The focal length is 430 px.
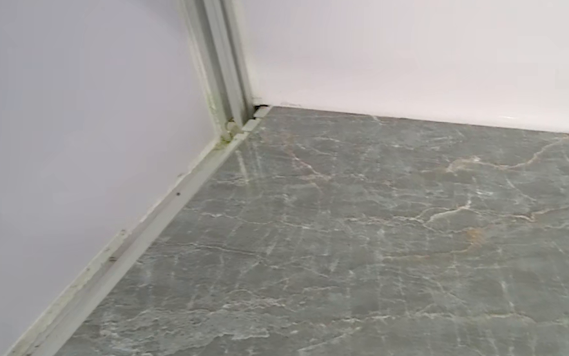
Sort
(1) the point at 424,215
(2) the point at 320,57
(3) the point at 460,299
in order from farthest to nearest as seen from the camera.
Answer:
(2) the point at 320,57 > (1) the point at 424,215 > (3) the point at 460,299

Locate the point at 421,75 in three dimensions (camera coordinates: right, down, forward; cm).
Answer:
(13.9, -9.7, 43.3)

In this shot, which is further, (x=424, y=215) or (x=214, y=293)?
(x=424, y=215)

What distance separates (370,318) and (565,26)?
0.31 m

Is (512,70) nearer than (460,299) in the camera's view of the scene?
No

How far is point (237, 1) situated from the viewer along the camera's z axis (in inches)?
18.94

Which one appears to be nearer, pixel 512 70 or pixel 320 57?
pixel 512 70

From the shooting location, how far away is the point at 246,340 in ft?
0.82

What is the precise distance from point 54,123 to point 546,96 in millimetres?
403

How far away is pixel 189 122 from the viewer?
1.539 feet

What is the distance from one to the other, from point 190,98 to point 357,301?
285 mm

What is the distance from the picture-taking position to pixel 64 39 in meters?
0.36

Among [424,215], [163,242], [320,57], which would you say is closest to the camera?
[424,215]

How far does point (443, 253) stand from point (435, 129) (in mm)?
161

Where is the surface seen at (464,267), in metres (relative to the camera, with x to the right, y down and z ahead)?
(0.116, 0.053, 0.259)

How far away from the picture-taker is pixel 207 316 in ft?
0.89

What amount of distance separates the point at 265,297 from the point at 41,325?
0.17 metres

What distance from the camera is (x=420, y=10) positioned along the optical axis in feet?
1.34

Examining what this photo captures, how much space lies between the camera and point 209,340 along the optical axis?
25.6 cm

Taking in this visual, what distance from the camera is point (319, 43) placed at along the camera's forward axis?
18.27 inches

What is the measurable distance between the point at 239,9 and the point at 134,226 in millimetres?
222

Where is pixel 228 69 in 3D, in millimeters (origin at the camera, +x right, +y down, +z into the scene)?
(-49, -100, 495)

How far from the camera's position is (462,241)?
0.28 meters
